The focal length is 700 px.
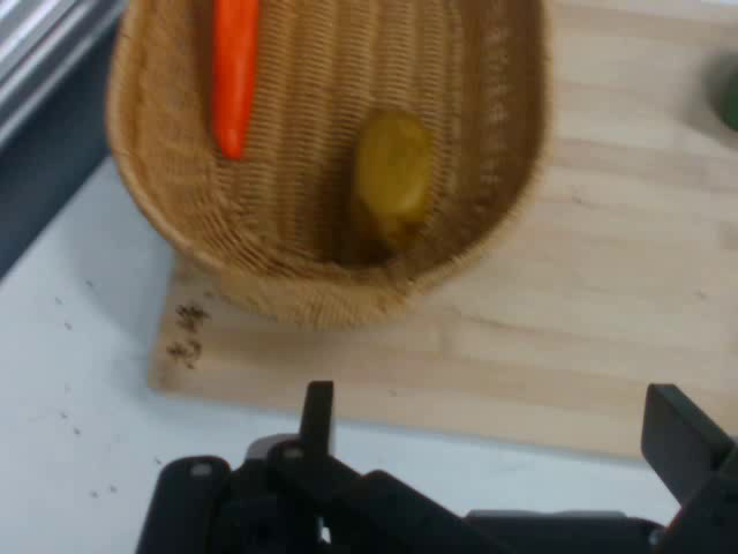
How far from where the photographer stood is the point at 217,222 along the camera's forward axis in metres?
0.430

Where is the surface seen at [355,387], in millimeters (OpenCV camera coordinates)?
(-9, 67, 422)

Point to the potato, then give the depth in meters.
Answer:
[392,172], 0.414 meters

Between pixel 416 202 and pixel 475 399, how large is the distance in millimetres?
124

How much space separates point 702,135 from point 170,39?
362 millimetres

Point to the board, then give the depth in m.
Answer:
[577, 346], 0.435 m

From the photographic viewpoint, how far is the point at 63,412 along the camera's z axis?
41.2 centimetres

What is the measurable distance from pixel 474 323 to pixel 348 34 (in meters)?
0.217

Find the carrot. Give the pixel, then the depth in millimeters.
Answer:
(235, 69), 441 millimeters

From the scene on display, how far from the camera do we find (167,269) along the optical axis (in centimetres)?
44.3

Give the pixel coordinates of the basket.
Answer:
(313,294)

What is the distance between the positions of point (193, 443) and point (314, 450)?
11.80 inches

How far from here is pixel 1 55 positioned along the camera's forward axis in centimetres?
45.8

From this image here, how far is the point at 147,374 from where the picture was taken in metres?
0.421

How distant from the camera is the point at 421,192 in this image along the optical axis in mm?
414

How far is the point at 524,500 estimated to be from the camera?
0.405 metres

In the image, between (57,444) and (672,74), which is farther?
(672,74)

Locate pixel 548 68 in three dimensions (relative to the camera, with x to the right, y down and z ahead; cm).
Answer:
(10.4, -12.2, 41.1)

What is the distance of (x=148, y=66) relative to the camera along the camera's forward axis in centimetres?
41.7
